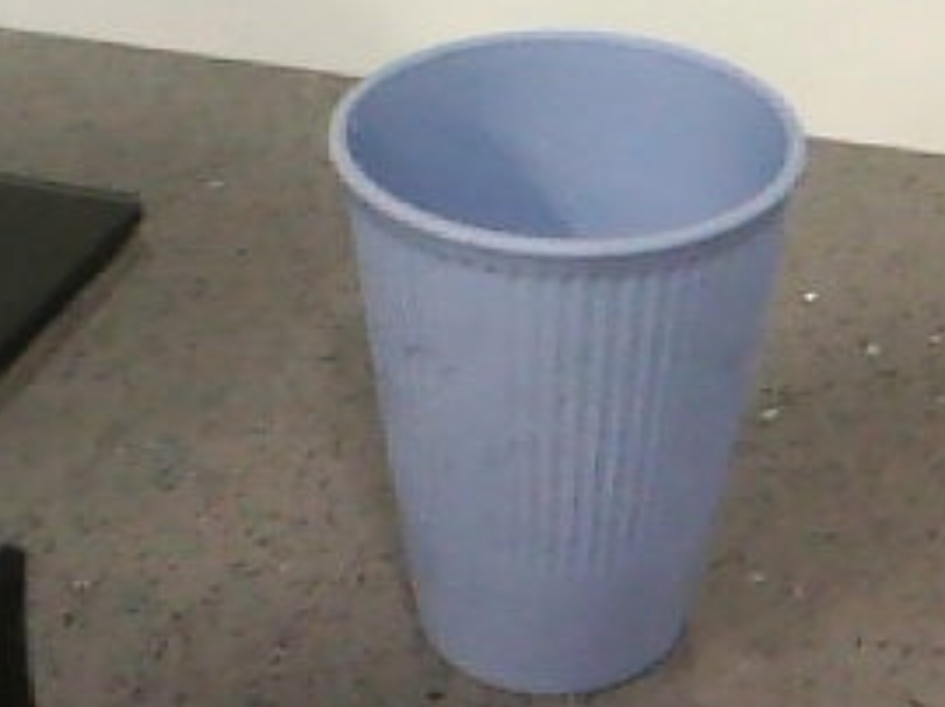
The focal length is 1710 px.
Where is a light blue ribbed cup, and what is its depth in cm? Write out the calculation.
Location: (568, 194)
Edge pixels: (546, 33), (662, 655)
Size in pixels = √((662 - 546)² + (655 - 33)²) = 633 px
Real size ≈ 12.3 cm
Depth = focal length · real size / size in pixels = 1710 · 12.3 / 633 = 33.2 cm
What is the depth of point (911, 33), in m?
0.524
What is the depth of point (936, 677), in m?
0.337
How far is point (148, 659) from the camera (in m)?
0.331
